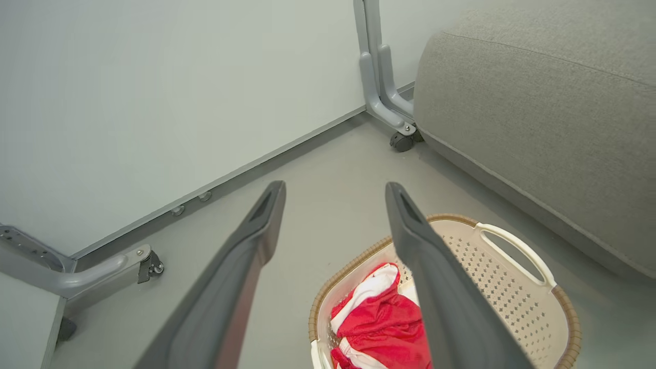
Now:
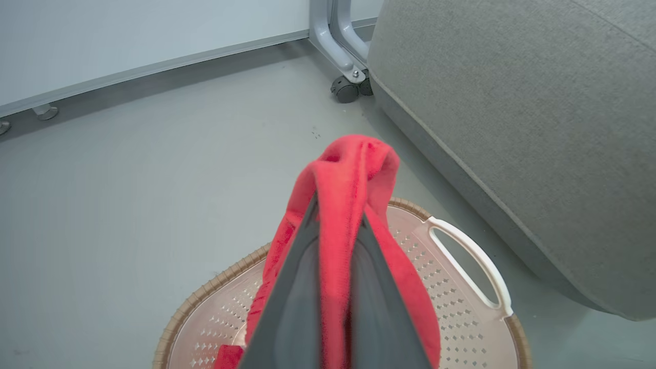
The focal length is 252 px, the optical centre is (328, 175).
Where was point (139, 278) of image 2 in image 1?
[275, 296]
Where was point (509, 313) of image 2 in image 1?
[553, 285]
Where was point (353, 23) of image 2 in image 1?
[398, 90]
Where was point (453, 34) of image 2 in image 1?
[467, 91]
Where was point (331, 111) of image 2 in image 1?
[393, 160]
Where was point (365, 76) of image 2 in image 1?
[415, 128]
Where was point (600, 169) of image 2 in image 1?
[603, 163]
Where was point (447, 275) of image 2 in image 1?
[502, 266]
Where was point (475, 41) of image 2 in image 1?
[483, 93]
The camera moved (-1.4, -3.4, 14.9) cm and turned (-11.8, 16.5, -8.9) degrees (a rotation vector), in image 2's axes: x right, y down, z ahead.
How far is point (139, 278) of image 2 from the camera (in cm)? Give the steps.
In image 1: (275, 296)
Lens distortion: too large to triangulate
Depth: about 35.4 cm
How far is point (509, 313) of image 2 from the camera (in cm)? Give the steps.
In image 1: (553, 285)
Lens distortion: too large to triangulate
Depth: about 22.9 cm
